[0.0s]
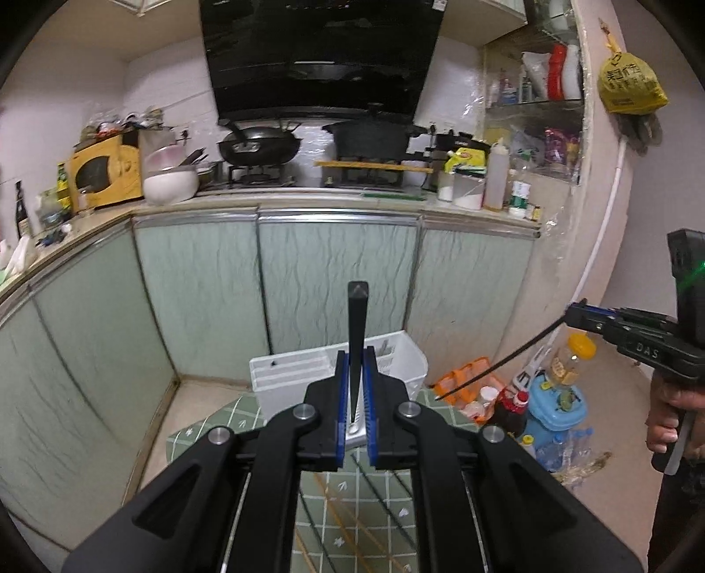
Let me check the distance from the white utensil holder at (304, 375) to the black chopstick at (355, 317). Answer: Taking depth into account, the white utensil holder at (304, 375) and the black chopstick at (355, 317) are 269 mm apart.
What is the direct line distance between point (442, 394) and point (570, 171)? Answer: Between point (442, 394) and point (570, 171), the distance is 841 mm.
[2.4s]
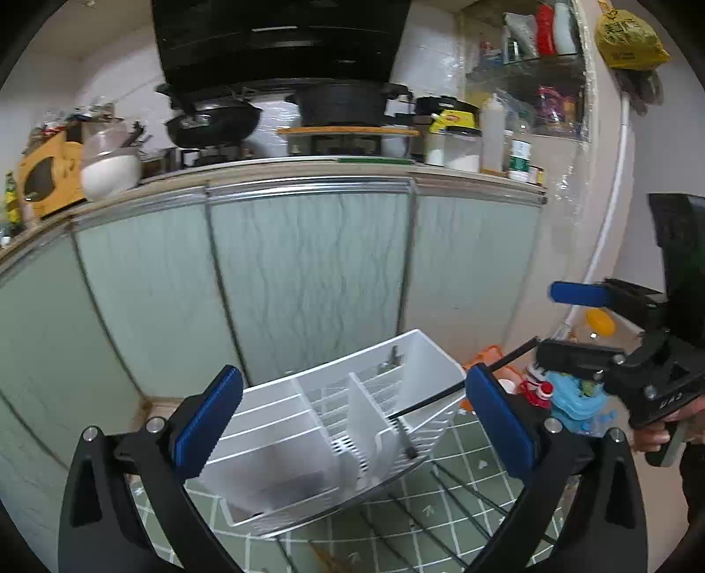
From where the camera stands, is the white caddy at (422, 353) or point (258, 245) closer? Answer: Looking at the white caddy at (422, 353) and point (258, 245), what sits nearer the lens is the white caddy at (422, 353).
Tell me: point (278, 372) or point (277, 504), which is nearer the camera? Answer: When point (278, 372) and point (277, 504) are compared by distance to the camera, the closer is point (277, 504).
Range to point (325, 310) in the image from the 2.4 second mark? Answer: From where the picture was taken, point (325, 310) in the image from the 2.4 second mark is about 686 mm away.
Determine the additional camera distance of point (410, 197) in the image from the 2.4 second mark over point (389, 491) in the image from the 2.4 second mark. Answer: Point (410, 197) in the image from the 2.4 second mark is farther from the camera than point (389, 491) in the image from the 2.4 second mark by 295 mm.
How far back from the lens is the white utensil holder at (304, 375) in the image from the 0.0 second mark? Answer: The white utensil holder at (304, 375) in the image from the 0.0 second mark is at a depth of 338 mm.
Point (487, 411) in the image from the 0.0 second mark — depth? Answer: The z-distance from the camera to point (487, 411) in the image from the 0.0 second mark is 743 mm.
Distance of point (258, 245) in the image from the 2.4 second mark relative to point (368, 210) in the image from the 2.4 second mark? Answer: The distance separating point (368, 210) in the image from the 2.4 second mark and point (258, 245) in the image from the 2.4 second mark is roughly 254 mm.
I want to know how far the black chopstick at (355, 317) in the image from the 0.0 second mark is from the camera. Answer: From where the picture was taken, the black chopstick at (355, 317) in the image from the 0.0 second mark is about 96 mm away.
